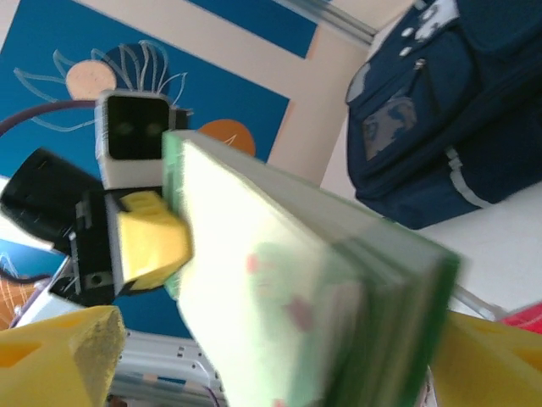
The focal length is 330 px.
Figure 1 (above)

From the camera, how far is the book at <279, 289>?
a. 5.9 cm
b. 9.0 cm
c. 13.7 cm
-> b
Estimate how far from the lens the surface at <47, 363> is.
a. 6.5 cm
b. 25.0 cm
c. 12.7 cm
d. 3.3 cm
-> a
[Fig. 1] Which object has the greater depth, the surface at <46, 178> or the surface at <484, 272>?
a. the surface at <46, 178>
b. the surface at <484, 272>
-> b
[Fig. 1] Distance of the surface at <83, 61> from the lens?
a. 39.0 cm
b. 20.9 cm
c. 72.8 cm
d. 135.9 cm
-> c
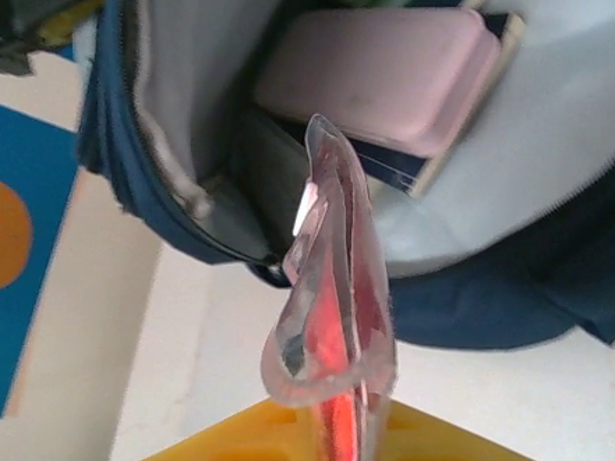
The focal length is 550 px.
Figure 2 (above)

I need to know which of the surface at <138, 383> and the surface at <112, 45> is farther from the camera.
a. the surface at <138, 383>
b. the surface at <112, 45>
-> a
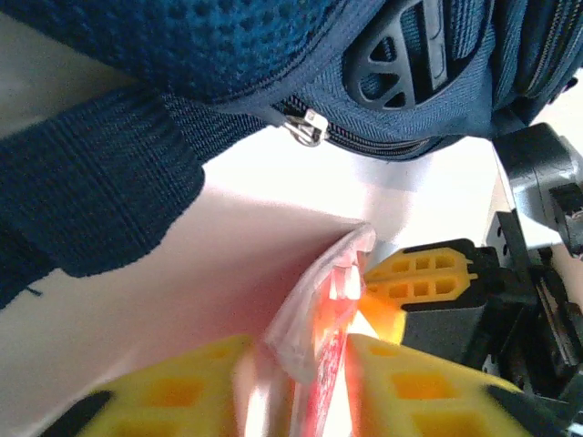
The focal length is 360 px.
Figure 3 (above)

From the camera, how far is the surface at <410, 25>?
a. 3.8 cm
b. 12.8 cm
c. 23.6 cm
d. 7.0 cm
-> d
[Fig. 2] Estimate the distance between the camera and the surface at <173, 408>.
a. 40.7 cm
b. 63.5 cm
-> b
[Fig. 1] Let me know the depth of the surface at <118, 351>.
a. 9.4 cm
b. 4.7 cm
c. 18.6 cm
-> a
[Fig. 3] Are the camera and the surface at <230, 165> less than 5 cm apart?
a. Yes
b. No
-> b
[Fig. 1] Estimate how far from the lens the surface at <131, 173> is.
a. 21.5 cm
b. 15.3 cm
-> a
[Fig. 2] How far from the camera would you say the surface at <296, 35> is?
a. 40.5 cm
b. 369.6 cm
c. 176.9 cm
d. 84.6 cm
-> a
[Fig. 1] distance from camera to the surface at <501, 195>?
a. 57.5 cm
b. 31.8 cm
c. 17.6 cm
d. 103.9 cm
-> b
